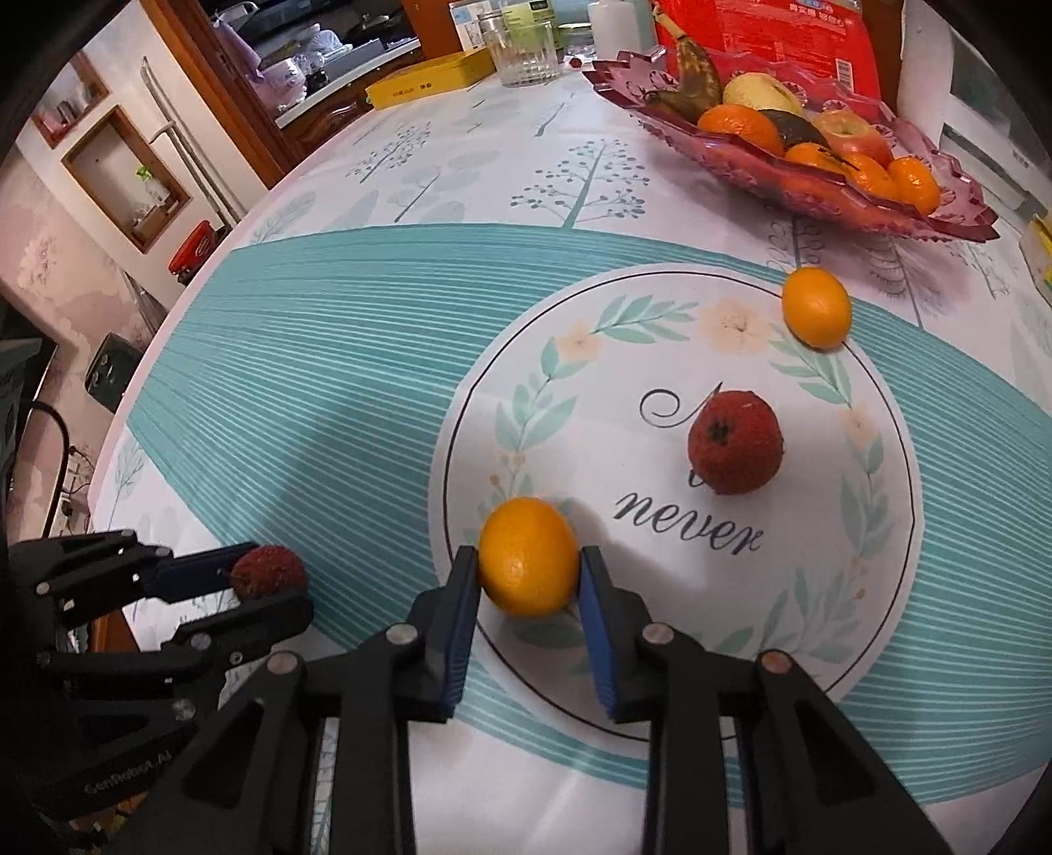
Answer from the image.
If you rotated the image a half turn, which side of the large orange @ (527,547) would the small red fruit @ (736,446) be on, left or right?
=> left
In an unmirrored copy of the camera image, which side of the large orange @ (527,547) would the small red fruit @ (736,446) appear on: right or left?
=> right
